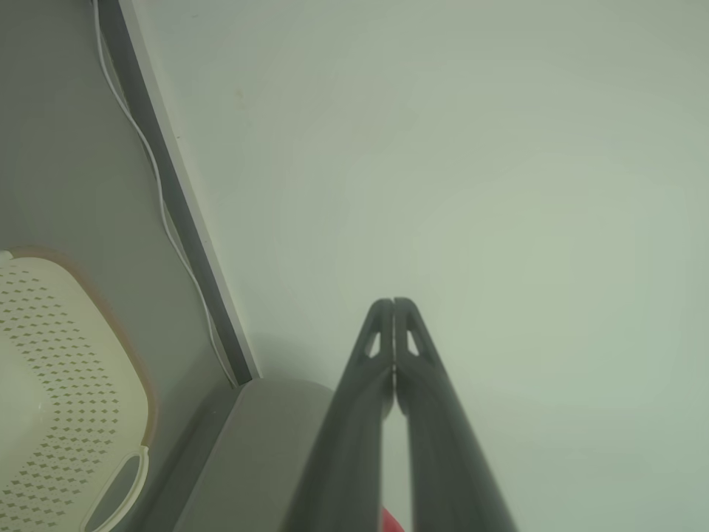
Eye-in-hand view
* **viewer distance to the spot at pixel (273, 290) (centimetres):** 88
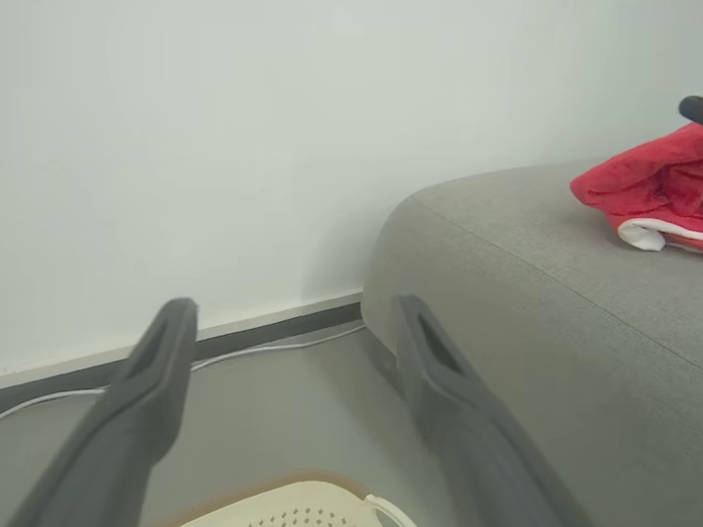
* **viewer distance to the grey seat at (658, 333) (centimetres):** 45
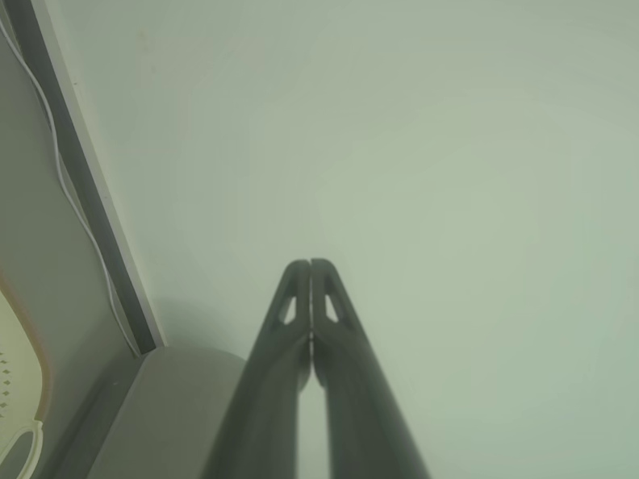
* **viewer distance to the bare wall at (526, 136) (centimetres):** 68
